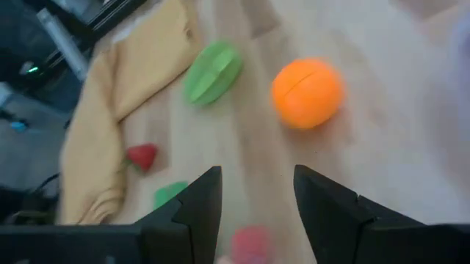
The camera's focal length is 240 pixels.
Q: The orange toy fruit @ (307, 83) or the strawberry @ (141, 153): which is more compact in the real world? Answer in JSON.
A: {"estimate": "strawberry"}
Q: To bring the strawberry @ (141, 153) to the orange toy fruit @ (307, 83), is the motion to the right or to the left in the image? Answer in JSON.
A: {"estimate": "right"}
Q: To place the orange toy fruit @ (307, 83) at the strawberry @ (141, 153), would a person move it down or up in the picture? Answer in JSON.
A: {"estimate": "down"}
Q: The orange toy fruit @ (307, 83) is the goal; which way does the strawberry @ (141, 153) move relative to the camera: farther or closer? Answer in JSON.
A: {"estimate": "closer"}
